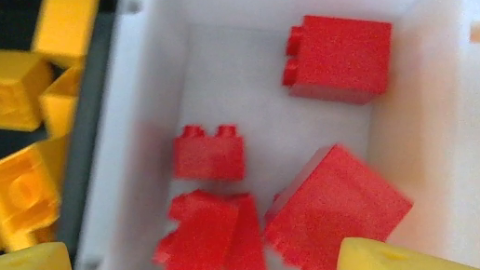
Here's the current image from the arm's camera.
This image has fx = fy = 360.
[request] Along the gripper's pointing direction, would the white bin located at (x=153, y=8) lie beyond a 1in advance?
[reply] yep
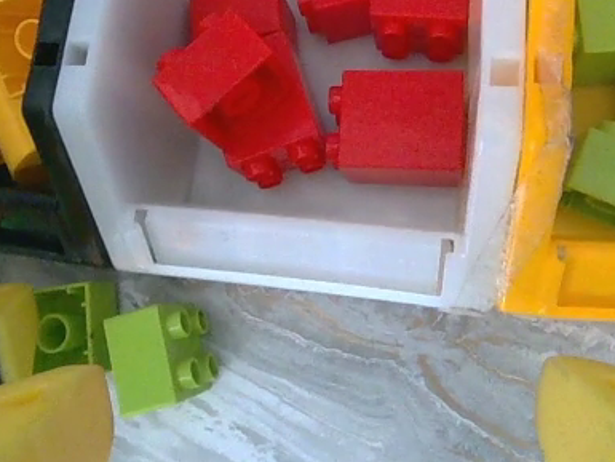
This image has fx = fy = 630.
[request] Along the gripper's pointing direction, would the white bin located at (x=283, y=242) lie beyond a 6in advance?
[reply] nope
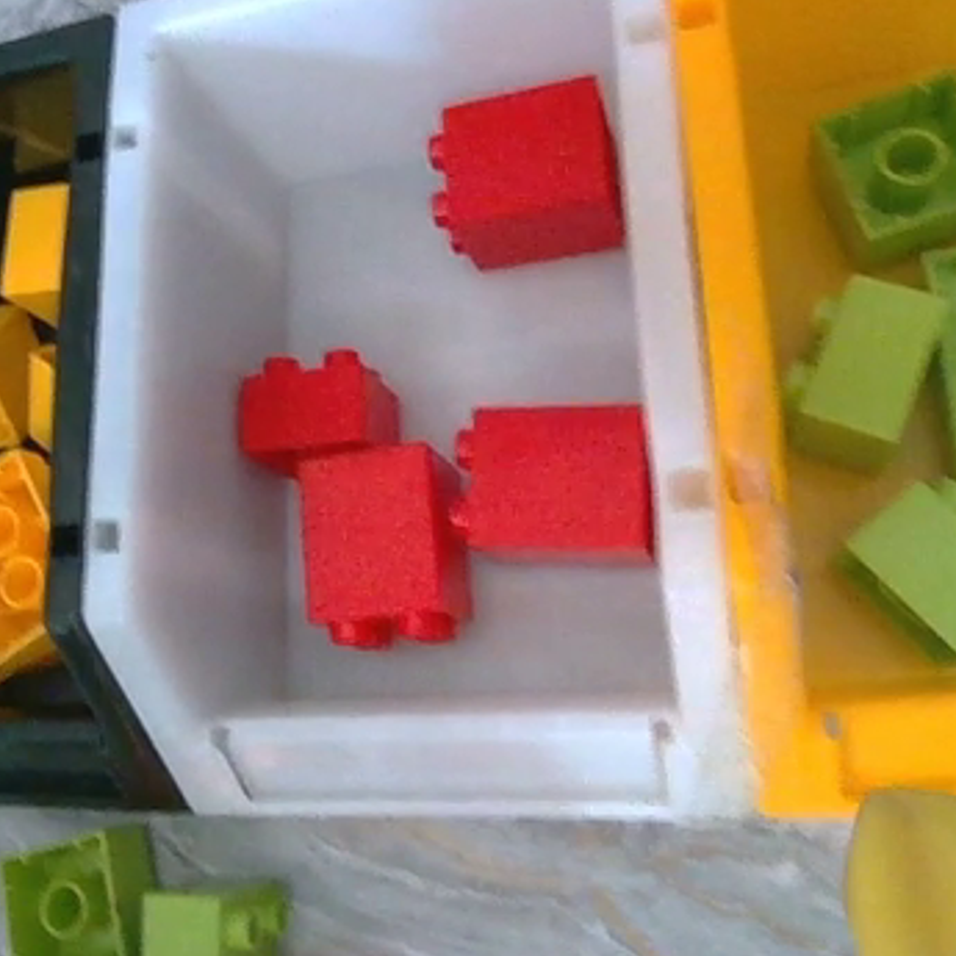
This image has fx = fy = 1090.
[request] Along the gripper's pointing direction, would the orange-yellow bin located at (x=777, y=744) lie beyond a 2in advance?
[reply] yep
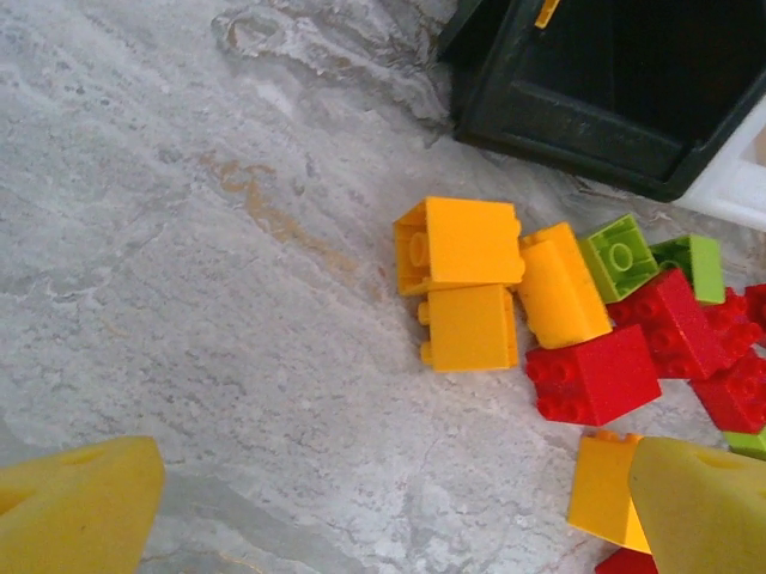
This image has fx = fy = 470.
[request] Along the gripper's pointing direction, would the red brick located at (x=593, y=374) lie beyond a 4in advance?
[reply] nope
